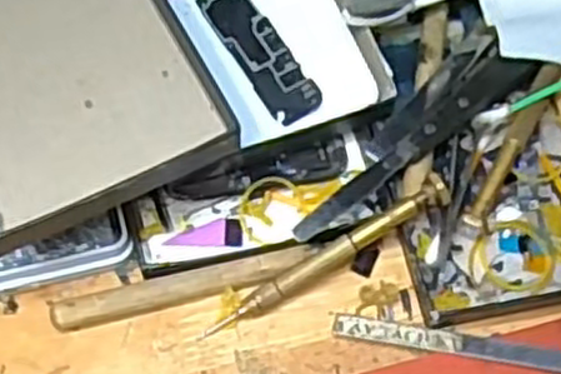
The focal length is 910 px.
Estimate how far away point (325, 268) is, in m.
0.35
